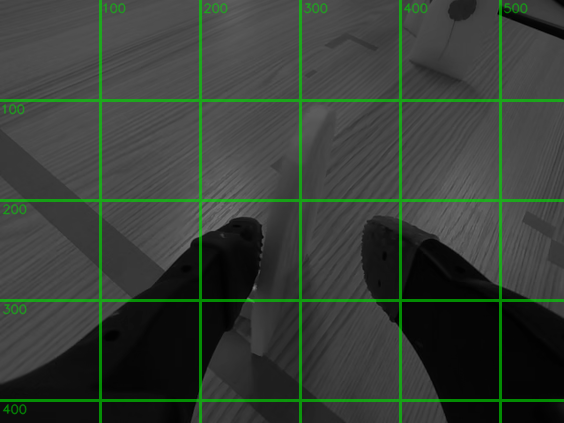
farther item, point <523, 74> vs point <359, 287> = Point <523, 74>.
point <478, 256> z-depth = 0.206 metres.
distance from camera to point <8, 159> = 0.203 metres.
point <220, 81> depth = 0.276 metres.
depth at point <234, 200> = 0.206 metres.
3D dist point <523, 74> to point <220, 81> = 0.314 metres.
